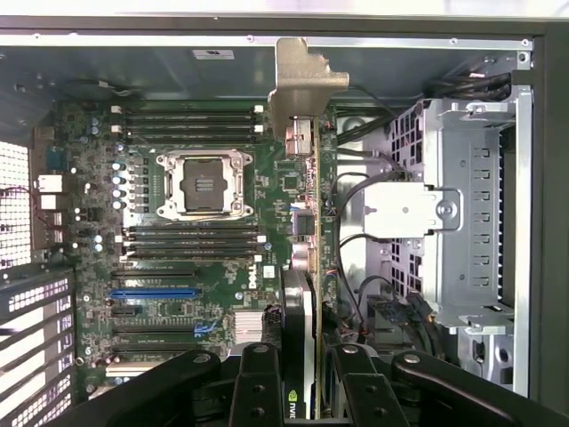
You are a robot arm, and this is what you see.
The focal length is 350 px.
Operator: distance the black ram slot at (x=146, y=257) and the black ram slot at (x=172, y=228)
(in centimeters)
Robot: 4.3 centimeters
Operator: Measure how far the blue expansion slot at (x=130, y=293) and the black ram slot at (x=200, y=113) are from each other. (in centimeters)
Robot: 20.8 centimeters
